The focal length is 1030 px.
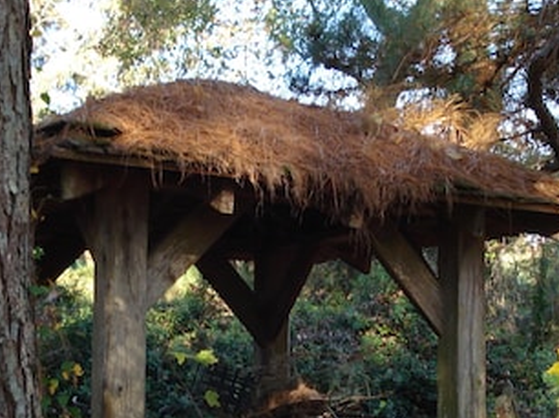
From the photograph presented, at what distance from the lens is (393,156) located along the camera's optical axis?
17.6ft

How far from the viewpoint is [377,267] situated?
1574 cm

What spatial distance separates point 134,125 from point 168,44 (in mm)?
16426

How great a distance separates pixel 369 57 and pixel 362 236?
586 centimetres

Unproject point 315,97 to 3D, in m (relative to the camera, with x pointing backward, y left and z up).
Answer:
(-11.86, -0.40, 1.25)

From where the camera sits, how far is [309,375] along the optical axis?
41.7ft

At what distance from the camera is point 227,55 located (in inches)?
807

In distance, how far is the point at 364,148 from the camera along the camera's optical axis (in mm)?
5342

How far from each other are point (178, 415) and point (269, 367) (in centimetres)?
530

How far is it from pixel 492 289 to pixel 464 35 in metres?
8.04

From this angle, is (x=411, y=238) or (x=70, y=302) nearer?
(x=411, y=238)

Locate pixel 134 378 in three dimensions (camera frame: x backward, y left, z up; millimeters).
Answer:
(-4870, 692, -809)

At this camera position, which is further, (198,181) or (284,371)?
(284,371)

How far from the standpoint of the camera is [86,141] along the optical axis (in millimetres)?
4562

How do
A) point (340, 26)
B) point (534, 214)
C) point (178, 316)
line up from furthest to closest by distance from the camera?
point (178, 316)
point (340, 26)
point (534, 214)

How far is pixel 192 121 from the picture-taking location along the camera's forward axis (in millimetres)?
5030

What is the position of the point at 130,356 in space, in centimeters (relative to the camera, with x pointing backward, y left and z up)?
(-486, 71, -70)

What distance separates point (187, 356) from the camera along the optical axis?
16.6 feet

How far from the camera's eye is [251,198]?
17.7 ft

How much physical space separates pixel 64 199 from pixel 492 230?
8.98ft

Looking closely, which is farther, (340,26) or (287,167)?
(340,26)

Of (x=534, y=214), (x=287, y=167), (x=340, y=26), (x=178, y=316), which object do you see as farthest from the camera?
(x=178, y=316)

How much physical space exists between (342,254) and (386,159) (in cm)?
177
